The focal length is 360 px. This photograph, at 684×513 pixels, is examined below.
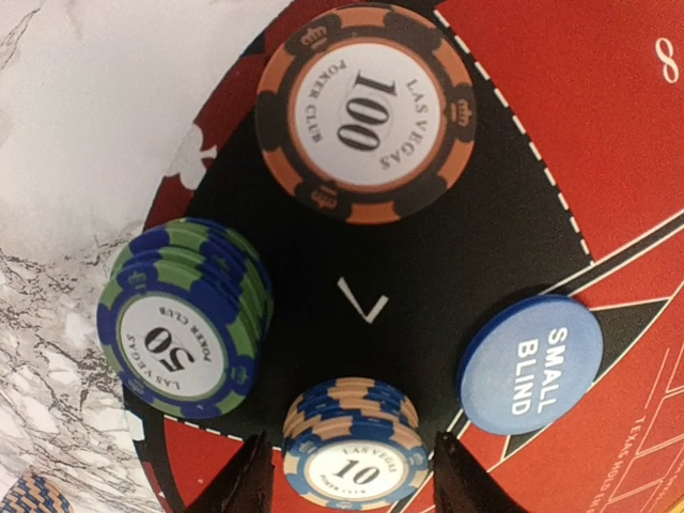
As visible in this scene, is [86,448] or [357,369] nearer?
[357,369]

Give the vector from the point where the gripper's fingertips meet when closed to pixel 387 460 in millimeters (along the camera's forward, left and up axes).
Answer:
(-8, -9, 2)

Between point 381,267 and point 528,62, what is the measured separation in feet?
0.20

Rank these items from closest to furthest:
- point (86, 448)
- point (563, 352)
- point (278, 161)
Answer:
point (278, 161)
point (563, 352)
point (86, 448)

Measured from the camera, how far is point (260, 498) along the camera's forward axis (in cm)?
7.9

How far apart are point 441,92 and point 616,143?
0.06 meters

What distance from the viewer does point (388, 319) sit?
90mm

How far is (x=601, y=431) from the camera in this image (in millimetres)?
108

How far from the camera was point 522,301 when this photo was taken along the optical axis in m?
0.09

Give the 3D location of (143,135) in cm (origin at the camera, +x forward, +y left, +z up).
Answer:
(7.8, 5.2, 3.3)

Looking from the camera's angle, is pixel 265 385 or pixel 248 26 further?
pixel 265 385

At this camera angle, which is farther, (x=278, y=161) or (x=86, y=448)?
(x=86, y=448)

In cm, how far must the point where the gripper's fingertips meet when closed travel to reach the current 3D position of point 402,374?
2.7

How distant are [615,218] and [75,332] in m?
0.17

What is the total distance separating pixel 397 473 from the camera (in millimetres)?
87

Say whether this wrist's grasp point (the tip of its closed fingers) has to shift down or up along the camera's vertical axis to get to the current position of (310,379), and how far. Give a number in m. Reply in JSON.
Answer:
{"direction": "up", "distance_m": 0.021}

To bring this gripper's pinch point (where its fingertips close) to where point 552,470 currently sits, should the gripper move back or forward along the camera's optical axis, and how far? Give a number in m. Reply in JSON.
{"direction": "forward", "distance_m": 0.021}

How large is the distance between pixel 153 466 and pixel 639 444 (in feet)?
0.68

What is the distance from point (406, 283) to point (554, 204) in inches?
1.71

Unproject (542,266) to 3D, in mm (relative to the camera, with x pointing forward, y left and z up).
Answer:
(86, -51, -1)

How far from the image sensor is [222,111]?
0.243 ft

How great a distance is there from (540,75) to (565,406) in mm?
99

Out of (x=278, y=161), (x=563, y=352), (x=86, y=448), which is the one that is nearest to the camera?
(x=278, y=161)

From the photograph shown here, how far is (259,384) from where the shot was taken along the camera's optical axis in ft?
0.32

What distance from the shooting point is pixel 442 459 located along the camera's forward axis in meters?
0.08

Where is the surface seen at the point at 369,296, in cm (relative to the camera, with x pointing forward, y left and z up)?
(8.8, -0.5, -0.8)

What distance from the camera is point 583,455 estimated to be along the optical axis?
0.11 m
